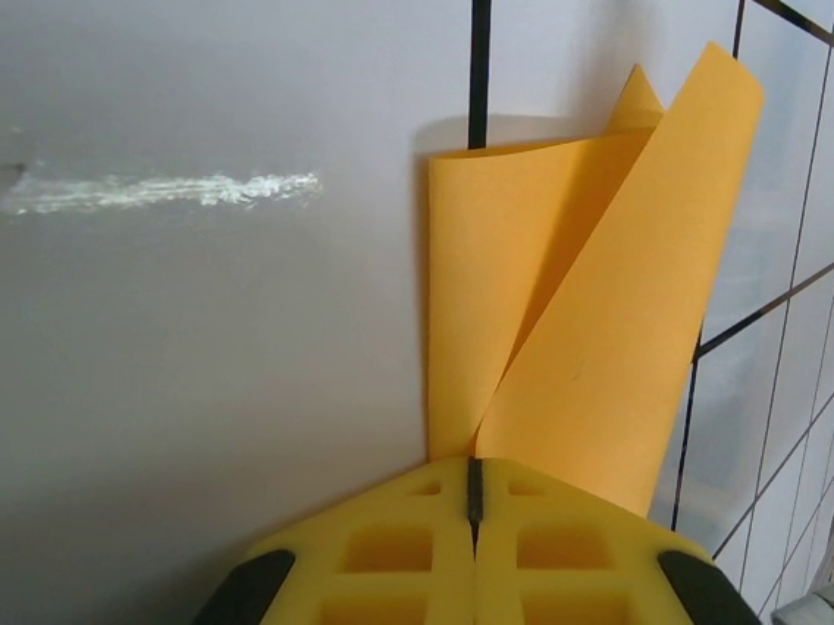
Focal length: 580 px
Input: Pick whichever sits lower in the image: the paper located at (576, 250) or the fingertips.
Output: the fingertips
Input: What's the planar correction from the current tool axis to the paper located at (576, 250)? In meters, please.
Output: right by 0.017 meters and up by 0.032 meters
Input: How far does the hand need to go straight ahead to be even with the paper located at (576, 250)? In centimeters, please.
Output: 2.3 centimeters
